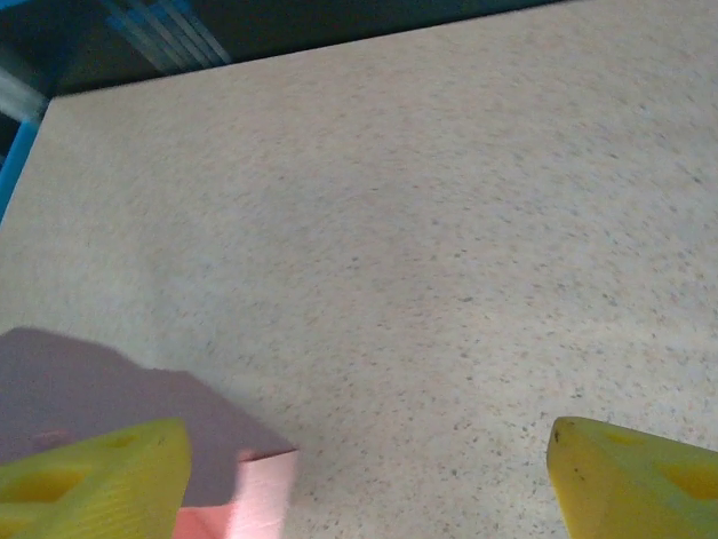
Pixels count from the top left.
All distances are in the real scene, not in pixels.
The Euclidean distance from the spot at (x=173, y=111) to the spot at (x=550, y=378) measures 54.5 cm.
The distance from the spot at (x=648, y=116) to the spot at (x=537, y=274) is 15.0 cm.
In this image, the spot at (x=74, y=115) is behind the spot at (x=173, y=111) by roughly 9.7 cm.
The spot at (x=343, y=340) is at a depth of 38.6 cm.
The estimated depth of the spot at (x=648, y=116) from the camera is 34.3 cm.
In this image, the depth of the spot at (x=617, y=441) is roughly 7.7 cm.
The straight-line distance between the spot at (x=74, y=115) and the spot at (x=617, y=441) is 81.8 cm.
